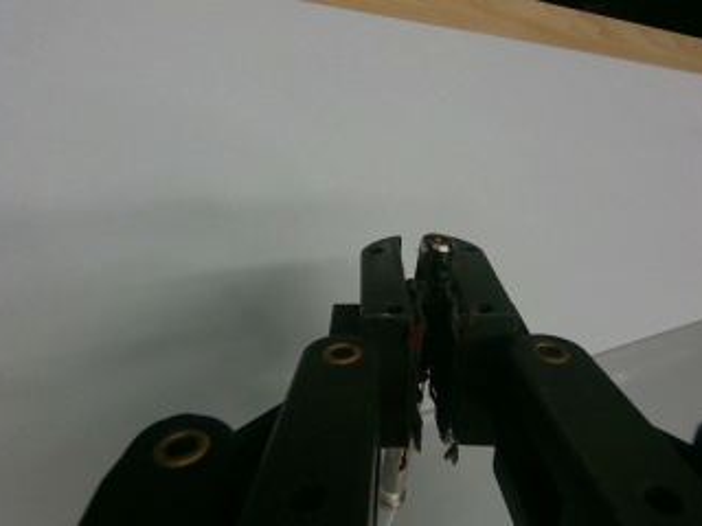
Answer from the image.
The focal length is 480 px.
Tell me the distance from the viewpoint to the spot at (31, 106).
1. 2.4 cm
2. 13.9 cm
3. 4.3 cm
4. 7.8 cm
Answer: 2
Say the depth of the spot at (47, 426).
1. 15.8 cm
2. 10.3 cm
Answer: 2
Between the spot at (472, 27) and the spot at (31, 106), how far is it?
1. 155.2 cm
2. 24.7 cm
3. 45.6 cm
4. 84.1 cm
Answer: 2
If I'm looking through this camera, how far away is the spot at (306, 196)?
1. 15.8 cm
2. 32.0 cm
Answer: 1
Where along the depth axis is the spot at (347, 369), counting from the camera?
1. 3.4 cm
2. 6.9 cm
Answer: 2
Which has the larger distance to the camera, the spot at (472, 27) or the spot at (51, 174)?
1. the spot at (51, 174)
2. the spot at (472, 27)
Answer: 2
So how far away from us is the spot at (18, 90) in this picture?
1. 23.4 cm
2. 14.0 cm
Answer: 2
